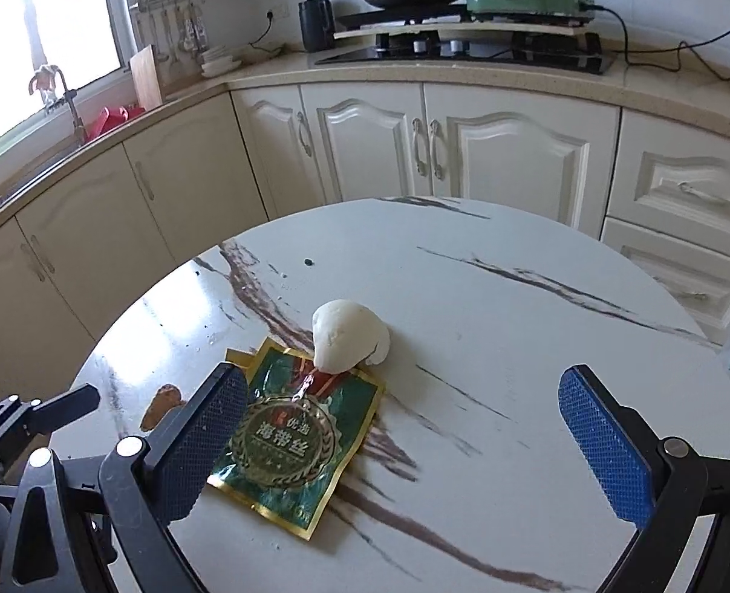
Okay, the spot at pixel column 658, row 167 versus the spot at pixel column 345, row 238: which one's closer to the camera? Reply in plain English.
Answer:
Between the spot at pixel column 658, row 167 and the spot at pixel column 345, row 238, the one closer to the camera is the spot at pixel column 345, row 238.
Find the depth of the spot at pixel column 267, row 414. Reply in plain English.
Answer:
The depth at the spot at pixel column 267, row 414 is 23.0 cm.
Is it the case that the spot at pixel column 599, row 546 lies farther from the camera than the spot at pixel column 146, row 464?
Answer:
yes
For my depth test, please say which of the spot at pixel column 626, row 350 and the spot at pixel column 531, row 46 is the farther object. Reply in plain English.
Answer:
Of the spot at pixel column 626, row 350 and the spot at pixel column 531, row 46, the camera is farther from the spot at pixel column 531, row 46.
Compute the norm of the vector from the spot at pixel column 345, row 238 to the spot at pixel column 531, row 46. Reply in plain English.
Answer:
The actual distance between the spot at pixel column 345, row 238 and the spot at pixel column 531, row 46 is close to 76.5 cm.
